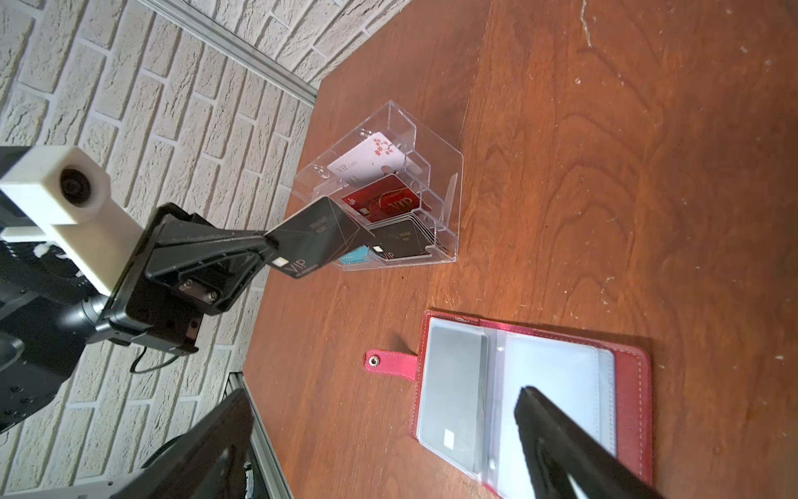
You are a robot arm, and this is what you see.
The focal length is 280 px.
Is it a move to the right to line the TCP up with the grey card at column 453, row 389? Reply YES or NO.
=> YES
Am I, at my fingertips, closer than 3 inches to the black card at column 319, row 237? Reply YES or NO.
=> NO
